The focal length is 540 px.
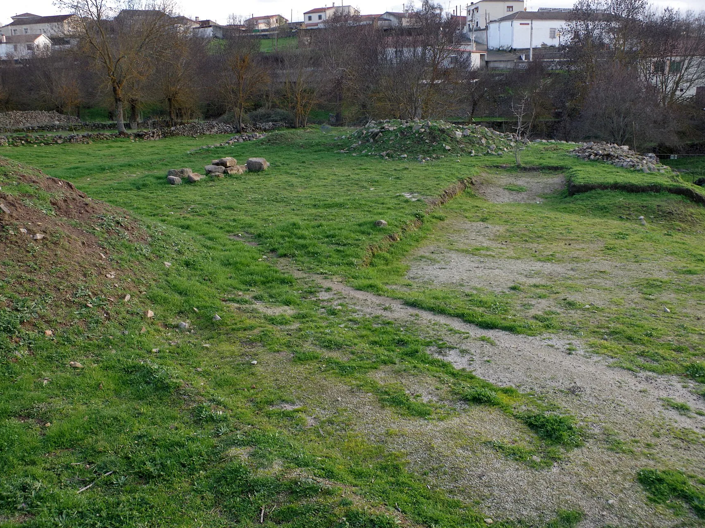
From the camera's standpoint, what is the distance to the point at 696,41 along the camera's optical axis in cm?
4132

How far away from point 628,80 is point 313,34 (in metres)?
34.9

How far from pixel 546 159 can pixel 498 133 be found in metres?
5.08

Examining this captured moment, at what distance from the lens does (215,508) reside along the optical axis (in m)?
3.89

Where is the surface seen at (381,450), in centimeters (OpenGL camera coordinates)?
(25, -162, -470)

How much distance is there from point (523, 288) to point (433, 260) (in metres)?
2.06

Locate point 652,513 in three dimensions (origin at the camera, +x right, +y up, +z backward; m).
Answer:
(2.23, -1.86, -4.12)

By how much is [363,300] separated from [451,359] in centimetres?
215

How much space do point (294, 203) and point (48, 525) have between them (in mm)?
11036

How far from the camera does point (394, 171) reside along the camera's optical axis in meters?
18.7

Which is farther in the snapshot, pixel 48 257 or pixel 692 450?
pixel 48 257

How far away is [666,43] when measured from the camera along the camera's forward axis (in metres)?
40.2

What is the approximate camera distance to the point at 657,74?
3957 cm

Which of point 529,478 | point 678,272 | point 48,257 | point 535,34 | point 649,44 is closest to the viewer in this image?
point 529,478

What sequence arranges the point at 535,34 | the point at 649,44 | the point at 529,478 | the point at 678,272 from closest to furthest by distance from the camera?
1. the point at 529,478
2. the point at 678,272
3. the point at 649,44
4. the point at 535,34

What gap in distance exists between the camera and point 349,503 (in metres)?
3.94

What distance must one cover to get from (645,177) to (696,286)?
8.96m

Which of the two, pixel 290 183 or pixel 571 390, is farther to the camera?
pixel 290 183

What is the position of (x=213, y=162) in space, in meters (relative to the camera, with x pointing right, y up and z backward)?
(-4.81, 3.51, -18.35)

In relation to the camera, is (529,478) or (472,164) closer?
(529,478)

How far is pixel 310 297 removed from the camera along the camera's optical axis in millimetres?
8361

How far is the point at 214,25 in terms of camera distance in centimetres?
7099

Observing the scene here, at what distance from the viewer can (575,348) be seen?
22.6 ft
